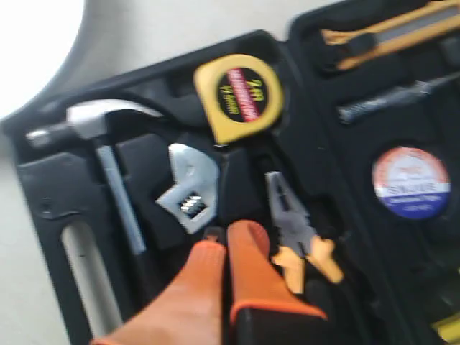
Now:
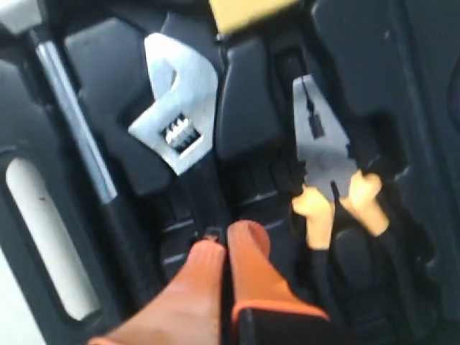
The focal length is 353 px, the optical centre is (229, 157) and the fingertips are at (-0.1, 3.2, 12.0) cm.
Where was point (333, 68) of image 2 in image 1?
[292, 167]
